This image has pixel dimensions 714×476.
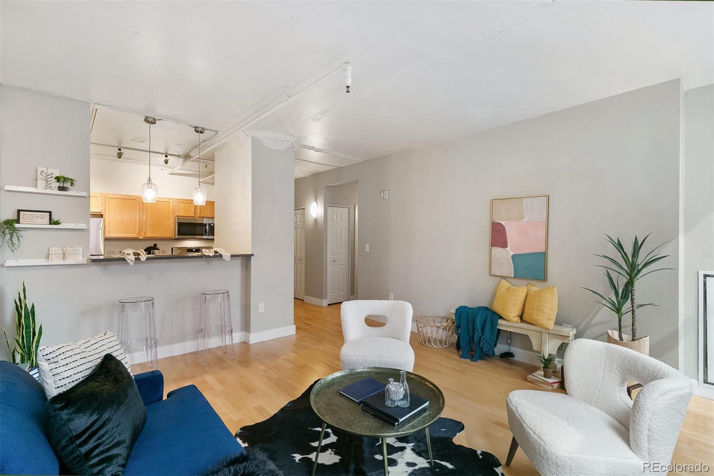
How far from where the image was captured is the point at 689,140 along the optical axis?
304 cm

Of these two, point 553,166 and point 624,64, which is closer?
point 624,64

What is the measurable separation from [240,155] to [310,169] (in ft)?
6.73

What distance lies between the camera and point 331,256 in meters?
6.91

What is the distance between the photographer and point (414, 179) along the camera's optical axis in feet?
16.6

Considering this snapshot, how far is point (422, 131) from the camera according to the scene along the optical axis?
4.30 m

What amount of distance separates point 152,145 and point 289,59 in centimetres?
353

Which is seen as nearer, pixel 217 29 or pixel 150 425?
pixel 150 425

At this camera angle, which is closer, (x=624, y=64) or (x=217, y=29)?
(x=217, y=29)

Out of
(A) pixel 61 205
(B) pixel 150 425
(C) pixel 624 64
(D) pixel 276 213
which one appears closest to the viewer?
(B) pixel 150 425

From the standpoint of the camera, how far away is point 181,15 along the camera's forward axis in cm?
210

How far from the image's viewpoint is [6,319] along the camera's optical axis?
2.99 metres

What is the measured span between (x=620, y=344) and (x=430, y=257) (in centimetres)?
240

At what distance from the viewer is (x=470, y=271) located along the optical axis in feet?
14.3

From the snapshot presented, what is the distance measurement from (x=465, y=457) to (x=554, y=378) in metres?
1.65

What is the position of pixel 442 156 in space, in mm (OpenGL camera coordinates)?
(1180, 1125, -4695)

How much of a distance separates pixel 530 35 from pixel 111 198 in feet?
21.3

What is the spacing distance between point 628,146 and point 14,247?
5.62m

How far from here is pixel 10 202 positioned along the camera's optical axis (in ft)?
9.93

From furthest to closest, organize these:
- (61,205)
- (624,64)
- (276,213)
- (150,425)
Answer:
(276,213)
(61,205)
(624,64)
(150,425)

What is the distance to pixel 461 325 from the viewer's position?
405 centimetres

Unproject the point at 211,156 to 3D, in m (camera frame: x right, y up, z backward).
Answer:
(-2.42, 1.34, -5.67)

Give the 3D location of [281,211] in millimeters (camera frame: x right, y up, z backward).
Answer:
(-1052, 371, -4781)
